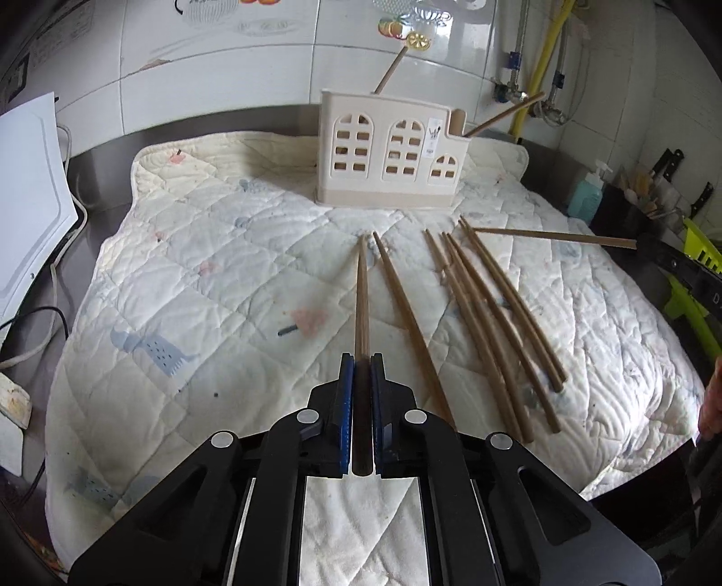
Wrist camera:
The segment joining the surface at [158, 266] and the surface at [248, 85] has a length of 31 cm.
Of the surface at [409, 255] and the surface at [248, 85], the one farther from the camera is the surface at [248, 85].
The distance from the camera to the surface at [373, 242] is 28 cm.
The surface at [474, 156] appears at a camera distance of 48 cm.
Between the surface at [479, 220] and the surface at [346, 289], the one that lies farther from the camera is the surface at [479, 220].
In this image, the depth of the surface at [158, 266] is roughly 22 cm.
